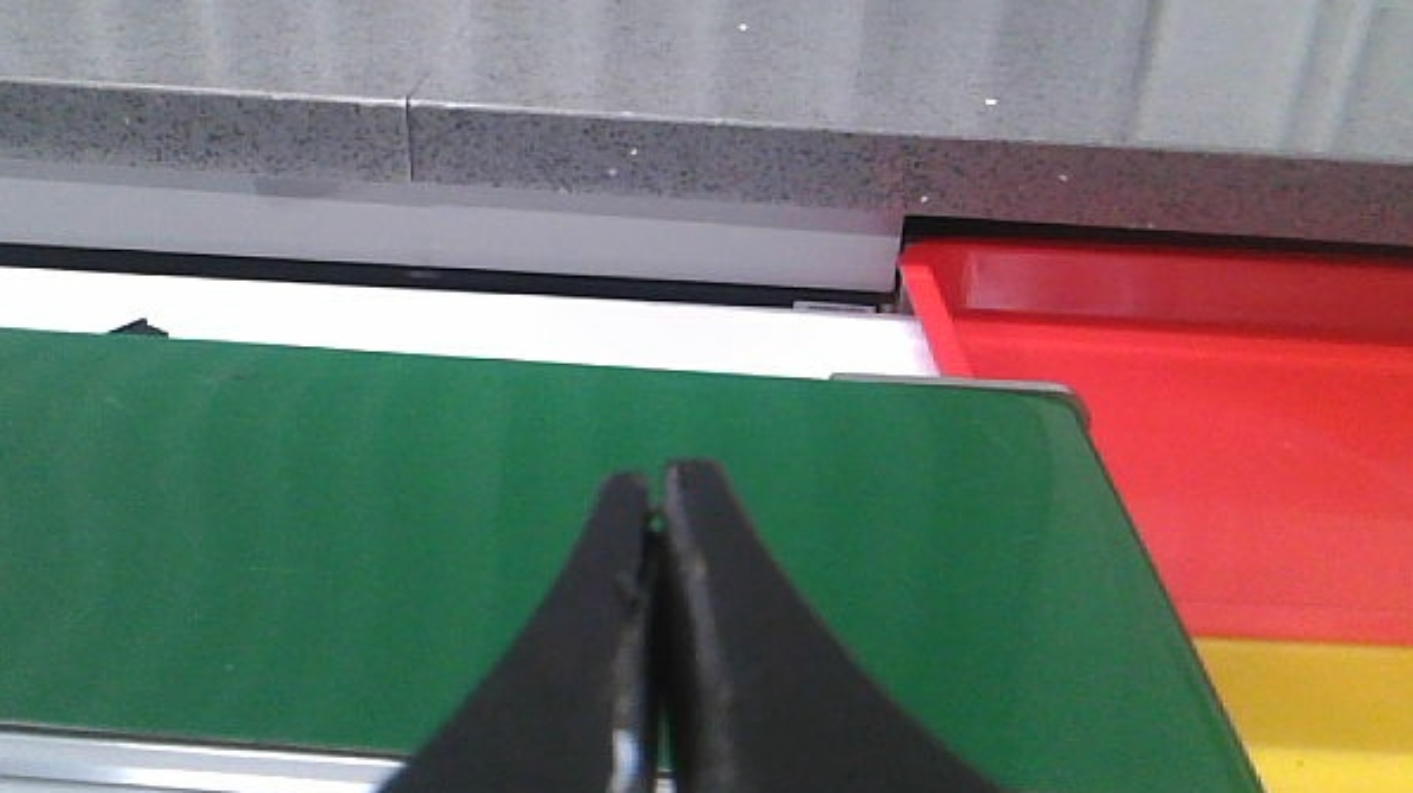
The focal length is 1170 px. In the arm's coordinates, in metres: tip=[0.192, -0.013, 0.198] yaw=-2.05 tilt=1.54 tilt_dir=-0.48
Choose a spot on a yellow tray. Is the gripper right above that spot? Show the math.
Yellow tray: at (1326, 715)
Spot straight below the gripper: below the picture
Offset right in the picture ≈ 0.192 m
Offset up in the picture ≈ 0.157 m
Picture right, in the arm's axes = (cos(yaw), sin(yaw)) = (cos(-2.05), sin(-2.05)) = (-0.461, -0.887)
Picture up, in the arm's axes = (-sin(yaw), cos(yaw)) = (0.887, -0.461)
Move = offset right · picture right + offset up · picture up = 0.192 · (-0.461, -0.887) + 0.157 · (0.887, -0.461) = (0.051, -0.243) m
New position = tip + move = (0.192, -0.013) + (0.051, -0.243) = (0.243, -0.256) m
Length of the move = √(0.051² + (-0.243)²) = 0.248 m
Lined up (within 0.02 m)? 0.248 ≥ 0.02, so no
